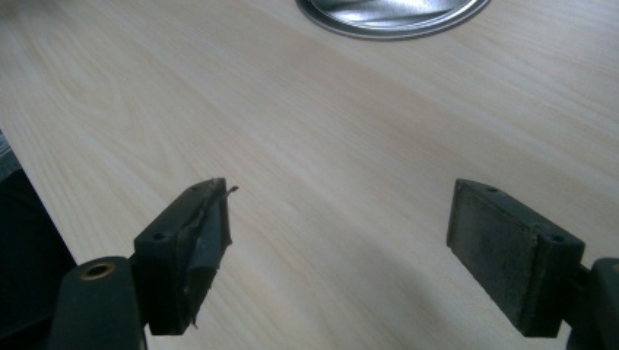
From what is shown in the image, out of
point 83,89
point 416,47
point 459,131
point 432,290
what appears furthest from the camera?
point 83,89

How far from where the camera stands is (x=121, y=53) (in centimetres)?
23.9

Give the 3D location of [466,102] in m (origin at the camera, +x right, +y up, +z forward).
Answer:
(0.086, 0.039, 0.173)

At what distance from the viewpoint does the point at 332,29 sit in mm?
216

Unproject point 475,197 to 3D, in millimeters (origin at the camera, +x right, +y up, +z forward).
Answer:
(46, -6, 88)

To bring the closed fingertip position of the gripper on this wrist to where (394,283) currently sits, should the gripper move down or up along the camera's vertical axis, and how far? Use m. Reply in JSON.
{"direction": "down", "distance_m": 0.040}

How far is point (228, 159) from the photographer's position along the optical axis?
0.178 metres

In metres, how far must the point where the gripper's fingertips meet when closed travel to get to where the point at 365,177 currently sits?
0.052

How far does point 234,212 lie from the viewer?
0.162 m

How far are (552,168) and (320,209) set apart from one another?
0.365 ft

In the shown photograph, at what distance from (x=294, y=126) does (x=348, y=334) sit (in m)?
0.110

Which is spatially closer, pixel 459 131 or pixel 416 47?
pixel 459 131

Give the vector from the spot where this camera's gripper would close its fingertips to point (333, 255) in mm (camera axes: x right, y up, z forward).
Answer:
(2, -30, 31)

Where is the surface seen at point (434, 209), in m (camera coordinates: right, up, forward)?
(0.058, -0.016, 0.147)

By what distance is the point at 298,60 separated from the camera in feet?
0.680

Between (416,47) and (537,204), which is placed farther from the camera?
(416,47)

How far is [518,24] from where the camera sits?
195mm

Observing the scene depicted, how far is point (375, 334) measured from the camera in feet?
0.414

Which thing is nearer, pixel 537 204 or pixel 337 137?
pixel 537 204

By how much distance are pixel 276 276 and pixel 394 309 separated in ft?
0.172

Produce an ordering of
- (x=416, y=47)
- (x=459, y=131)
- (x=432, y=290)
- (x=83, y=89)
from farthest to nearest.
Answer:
(x=83, y=89)
(x=416, y=47)
(x=459, y=131)
(x=432, y=290)

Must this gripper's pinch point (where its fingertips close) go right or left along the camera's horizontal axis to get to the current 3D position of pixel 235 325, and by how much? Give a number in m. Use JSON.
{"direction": "left", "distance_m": 0.040}

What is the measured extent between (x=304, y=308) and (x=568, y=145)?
14.8 cm

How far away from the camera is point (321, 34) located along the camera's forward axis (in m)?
0.216

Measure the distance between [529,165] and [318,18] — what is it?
16.0 cm

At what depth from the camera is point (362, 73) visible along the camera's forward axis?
0.194 m

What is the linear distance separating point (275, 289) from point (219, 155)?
8.2 cm
